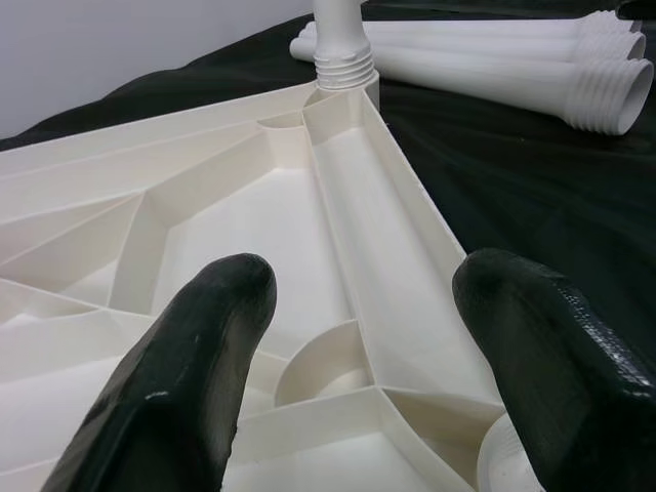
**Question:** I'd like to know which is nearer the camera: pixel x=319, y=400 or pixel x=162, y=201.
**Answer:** Pixel x=319, y=400

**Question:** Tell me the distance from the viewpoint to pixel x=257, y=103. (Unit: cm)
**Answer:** Approximately 31.8 cm

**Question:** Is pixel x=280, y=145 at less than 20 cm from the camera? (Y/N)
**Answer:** N

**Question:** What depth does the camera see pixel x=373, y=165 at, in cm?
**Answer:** Approximately 28.0 cm

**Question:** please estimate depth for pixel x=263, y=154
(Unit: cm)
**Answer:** Approximately 30.3 cm

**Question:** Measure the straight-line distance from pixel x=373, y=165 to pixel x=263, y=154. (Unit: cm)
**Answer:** Approximately 8.2 cm

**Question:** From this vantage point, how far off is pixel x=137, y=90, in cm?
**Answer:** Approximately 52.1 cm

